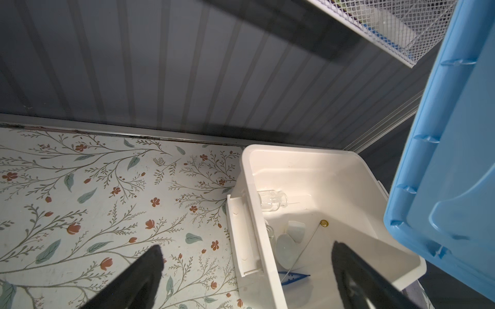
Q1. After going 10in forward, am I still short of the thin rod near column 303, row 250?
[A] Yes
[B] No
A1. B

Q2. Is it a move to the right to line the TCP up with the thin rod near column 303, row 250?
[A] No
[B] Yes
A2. B

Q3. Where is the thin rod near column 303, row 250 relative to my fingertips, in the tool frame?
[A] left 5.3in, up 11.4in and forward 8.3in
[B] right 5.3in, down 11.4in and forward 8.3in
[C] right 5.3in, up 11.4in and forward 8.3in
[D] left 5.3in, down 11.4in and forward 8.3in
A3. B

